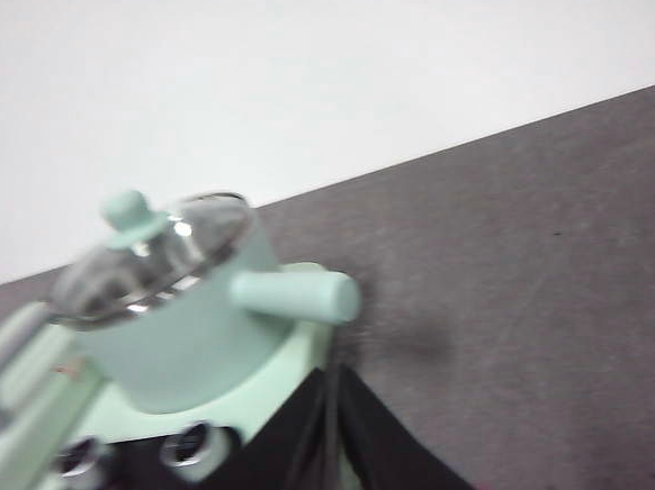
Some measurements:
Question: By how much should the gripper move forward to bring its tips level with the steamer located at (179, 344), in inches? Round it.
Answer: About 7 inches

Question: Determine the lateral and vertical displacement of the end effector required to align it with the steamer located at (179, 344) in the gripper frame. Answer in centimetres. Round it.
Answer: 9 centimetres left, 9 centimetres down

